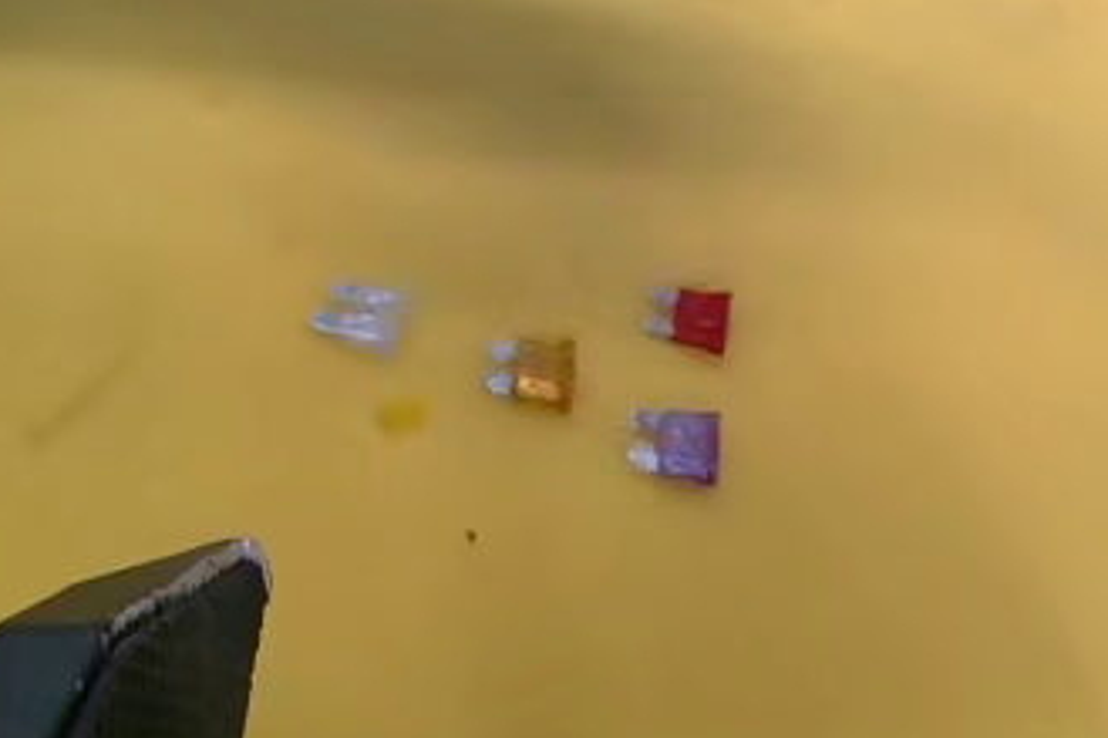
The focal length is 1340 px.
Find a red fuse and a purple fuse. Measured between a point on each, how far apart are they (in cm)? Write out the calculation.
Red fuse: pixel (692, 321), depth ≈ 29.5 cm
Purple fuse: pixel (671, 443), depth ≈ 27.0 cm
Difference across the image ≈ 2.8 cm
Depth difference = 29.5 - 27.0 = 2.5 cm
Total distance = √(difference across the image² + depth difference²) = √(2.8² + 2.5²) = 3.8 cm
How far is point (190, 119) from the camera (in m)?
0.297
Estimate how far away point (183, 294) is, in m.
0.261
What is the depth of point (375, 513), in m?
0.239
